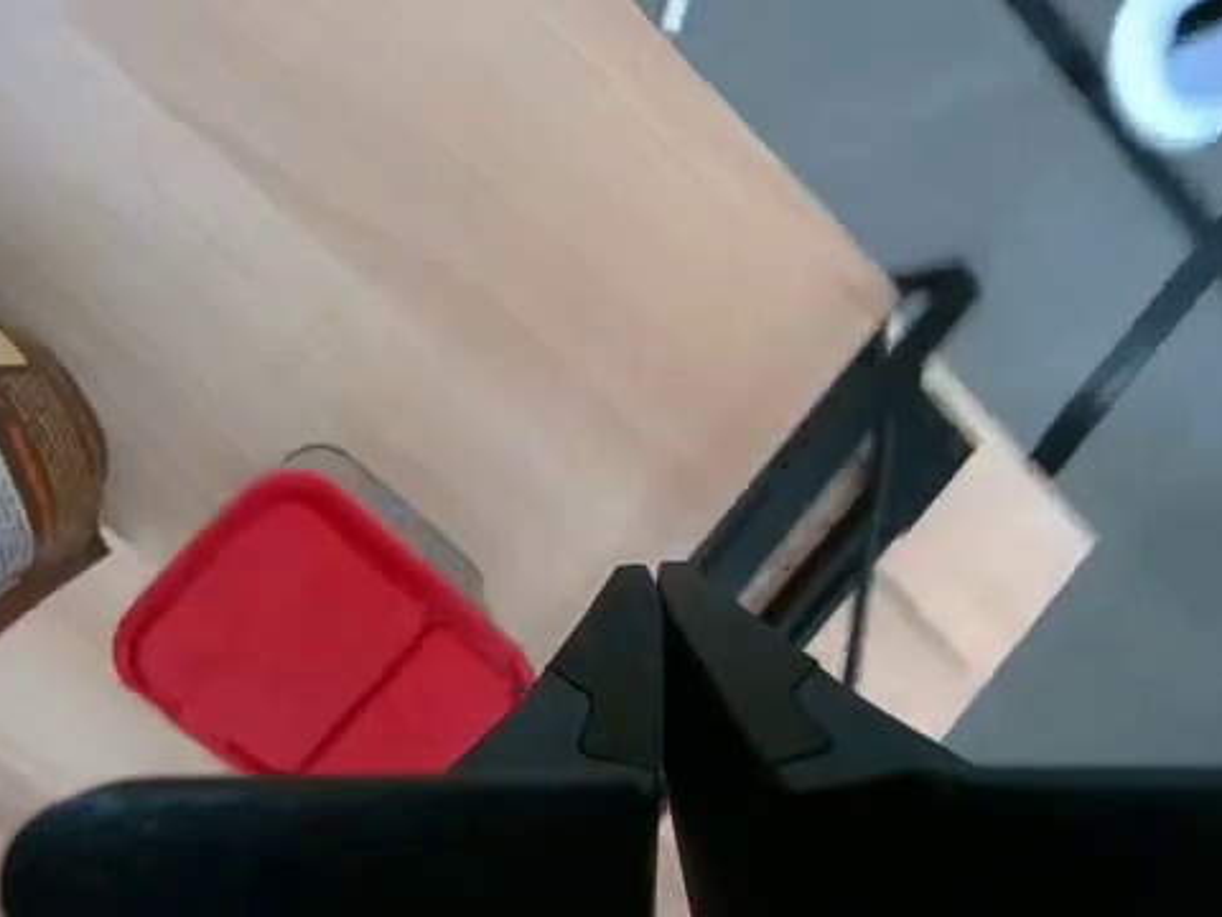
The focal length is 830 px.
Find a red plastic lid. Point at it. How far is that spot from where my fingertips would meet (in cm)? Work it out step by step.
Where the fingertips would meet: at (658, 603), depth ~ 10.9 cm
Red plastic lid: at (316, 658), depth ~ 14.7 cm
Ahead = object depth - fingertip depth = 14.7 - 10.9 = 3.8 cm
Right of the fingertips ~ -5.7 cm
Down from the fingertips ~ 1.6 cm
Distance = sqrt(ahead**2 + right**2 + down**2) = sqrt(3.8**2 + (-5.7)**2 + 1.6**2) = 7.0 cm
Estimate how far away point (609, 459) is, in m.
0.239
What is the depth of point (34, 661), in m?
0.340
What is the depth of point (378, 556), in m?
0.148
